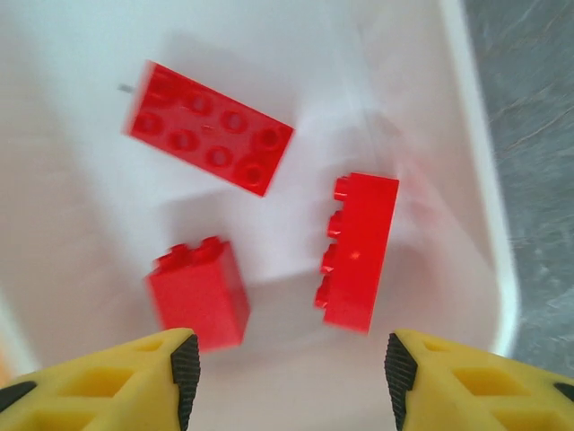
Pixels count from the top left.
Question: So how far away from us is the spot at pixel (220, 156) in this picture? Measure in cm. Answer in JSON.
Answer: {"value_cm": 14.7}

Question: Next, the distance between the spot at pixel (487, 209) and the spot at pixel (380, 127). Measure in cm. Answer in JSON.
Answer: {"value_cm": 6.8}

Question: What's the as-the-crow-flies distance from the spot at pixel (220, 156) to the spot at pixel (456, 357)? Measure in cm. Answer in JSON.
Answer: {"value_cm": 11.2}

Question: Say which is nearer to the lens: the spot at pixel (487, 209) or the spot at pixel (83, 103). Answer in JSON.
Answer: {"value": "spot at pixel (487, 209)"}

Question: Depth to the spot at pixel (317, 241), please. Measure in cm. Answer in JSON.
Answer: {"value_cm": 17.2}

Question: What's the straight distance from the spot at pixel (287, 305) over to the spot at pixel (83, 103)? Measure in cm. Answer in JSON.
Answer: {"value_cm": 13.6}

